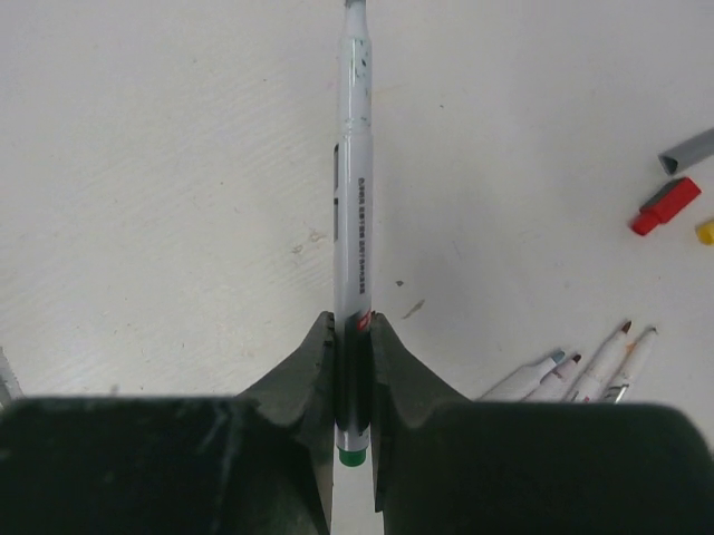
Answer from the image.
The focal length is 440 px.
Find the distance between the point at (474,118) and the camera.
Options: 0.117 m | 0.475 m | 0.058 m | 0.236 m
0.236 m
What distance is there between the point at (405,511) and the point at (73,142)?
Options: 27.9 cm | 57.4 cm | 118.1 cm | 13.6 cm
27.9 cm
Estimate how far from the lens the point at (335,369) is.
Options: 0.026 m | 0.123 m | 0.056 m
0.123 m
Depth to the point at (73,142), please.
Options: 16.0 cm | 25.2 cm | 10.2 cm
25.2 cm
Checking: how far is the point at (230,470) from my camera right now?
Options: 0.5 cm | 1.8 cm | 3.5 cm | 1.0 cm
3.5 cm
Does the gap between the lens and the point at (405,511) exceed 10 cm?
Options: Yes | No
No
